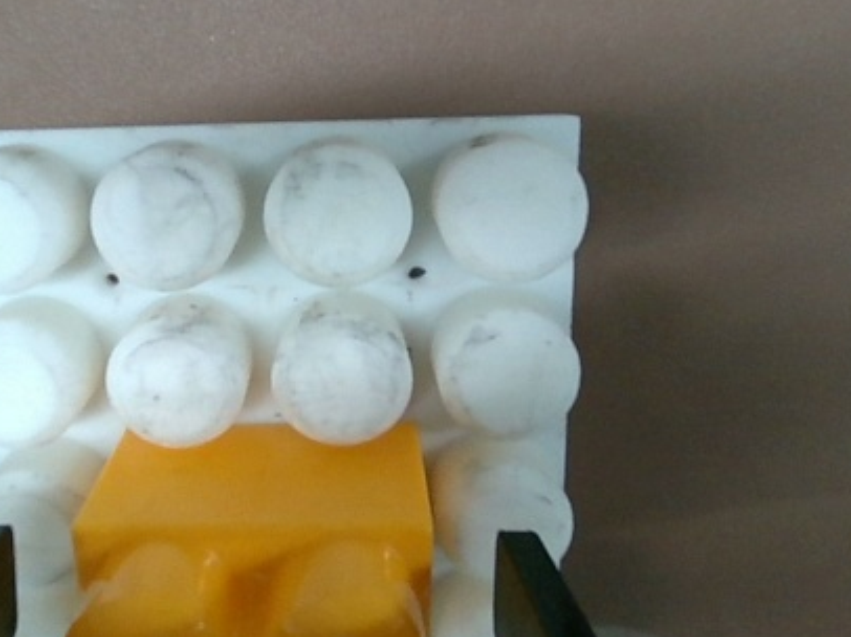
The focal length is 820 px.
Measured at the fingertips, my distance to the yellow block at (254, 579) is 2.6 cm.
